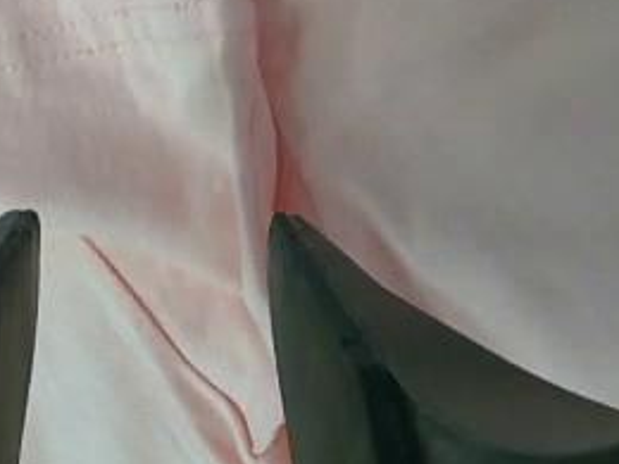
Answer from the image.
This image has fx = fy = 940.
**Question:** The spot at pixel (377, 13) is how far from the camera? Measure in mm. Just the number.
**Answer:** 165

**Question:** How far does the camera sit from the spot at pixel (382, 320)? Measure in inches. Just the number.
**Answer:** 4.0

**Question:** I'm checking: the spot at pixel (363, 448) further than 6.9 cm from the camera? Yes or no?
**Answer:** Yes

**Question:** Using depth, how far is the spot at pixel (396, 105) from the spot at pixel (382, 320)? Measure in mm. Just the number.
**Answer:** 78

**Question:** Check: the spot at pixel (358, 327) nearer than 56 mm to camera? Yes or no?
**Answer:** No

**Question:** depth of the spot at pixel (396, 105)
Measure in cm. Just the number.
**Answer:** 17.1

